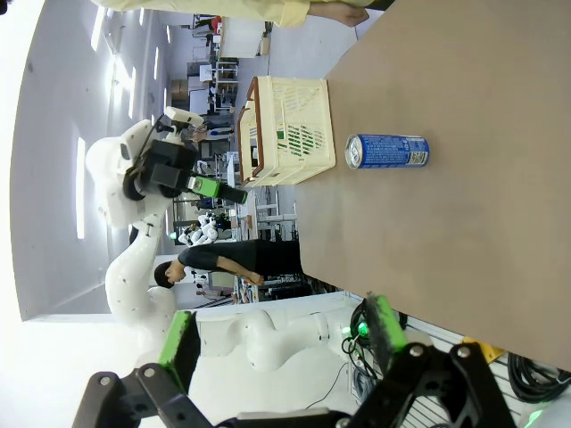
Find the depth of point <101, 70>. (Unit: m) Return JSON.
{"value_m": 3.22}
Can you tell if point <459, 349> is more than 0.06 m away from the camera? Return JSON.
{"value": true}
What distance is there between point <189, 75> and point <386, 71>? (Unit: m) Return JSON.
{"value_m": 5.53}
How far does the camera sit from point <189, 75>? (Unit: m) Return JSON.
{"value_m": 5.20}
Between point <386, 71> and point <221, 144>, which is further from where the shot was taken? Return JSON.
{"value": "point <221, 144>"}
